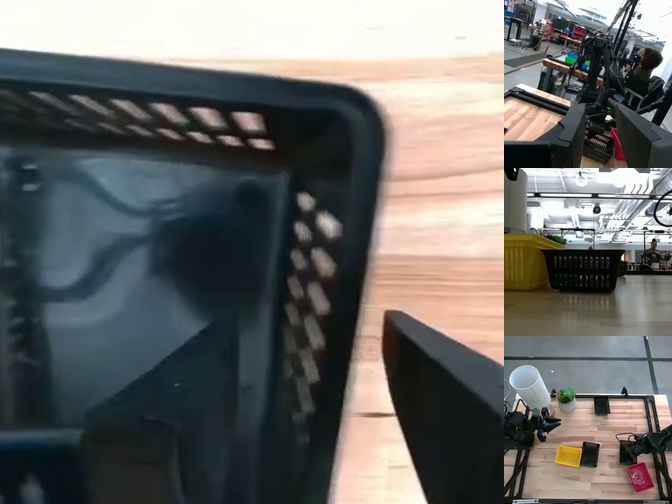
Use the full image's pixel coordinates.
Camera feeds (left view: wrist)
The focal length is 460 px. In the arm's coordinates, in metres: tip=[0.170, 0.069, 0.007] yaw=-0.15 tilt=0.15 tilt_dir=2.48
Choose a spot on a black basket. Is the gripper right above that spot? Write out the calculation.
Black basket: at (96, 252)
Going straight down, the gripper lands at: (316, 329)
Offset right in the picture: about -0.068 m
Offset up in the picture: about 0.010 m
Picture right, in the arm's axes = (cos(yaw), sin(yaw)) = (cos(-0.15), sin(-0.15)) = (0.989, -0.149)
Picture up, in the arm's axes = (-sin(yaw), cos(yaw)) = (0.149, 0.989)
Move = offset right * picture right + offset up * picture up = -0.068 * (0.989, -0.149) + 0.010 * (0.149, 0.989) = (-0.066, 0.020) m
Goal = tip + move = (0.170, 0.069) + (-0.066, 0.020) = (0.104, 0.089) m
Distance to move = sqrt((-0.066)^2 + 0.020^2) = 0.069 m
Lined up (within 0.02 m)? 0.069 >= 0.02, so no
